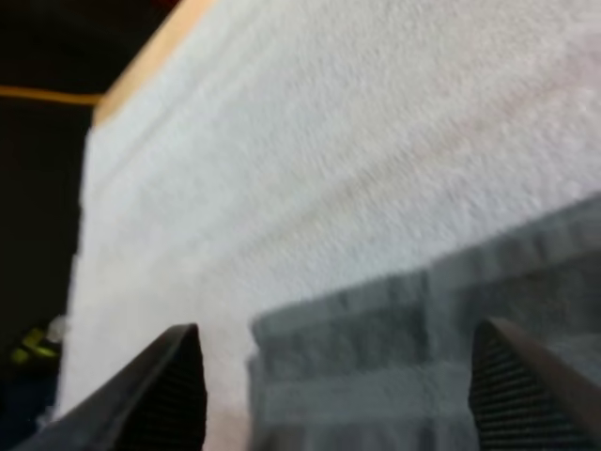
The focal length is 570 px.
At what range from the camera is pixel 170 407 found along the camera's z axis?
0.321 ft

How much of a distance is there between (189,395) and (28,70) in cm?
104.5

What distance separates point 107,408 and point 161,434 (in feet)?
0.05

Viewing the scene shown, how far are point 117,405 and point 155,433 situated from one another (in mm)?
11

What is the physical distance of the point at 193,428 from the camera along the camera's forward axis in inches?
4.32

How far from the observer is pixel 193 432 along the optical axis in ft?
0.36

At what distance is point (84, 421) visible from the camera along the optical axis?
8.0 cm

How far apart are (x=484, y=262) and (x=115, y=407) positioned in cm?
19.1

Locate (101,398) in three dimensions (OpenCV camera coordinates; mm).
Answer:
(-31, 24, 86)

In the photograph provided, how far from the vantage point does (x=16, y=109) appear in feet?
3.13

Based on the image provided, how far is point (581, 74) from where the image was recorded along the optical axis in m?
0.23

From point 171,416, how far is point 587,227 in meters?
0.17

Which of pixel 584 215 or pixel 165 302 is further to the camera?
pixel 165 302

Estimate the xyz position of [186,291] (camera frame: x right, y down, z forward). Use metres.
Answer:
(-0.097, 0.046, 0.460)

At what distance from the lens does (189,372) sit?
107 millimetres

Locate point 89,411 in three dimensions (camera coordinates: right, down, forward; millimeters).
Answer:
(-31, 25, 83)

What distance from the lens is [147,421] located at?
8.9 centimetres

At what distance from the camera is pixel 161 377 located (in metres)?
0.10

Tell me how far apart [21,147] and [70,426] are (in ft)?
3.31
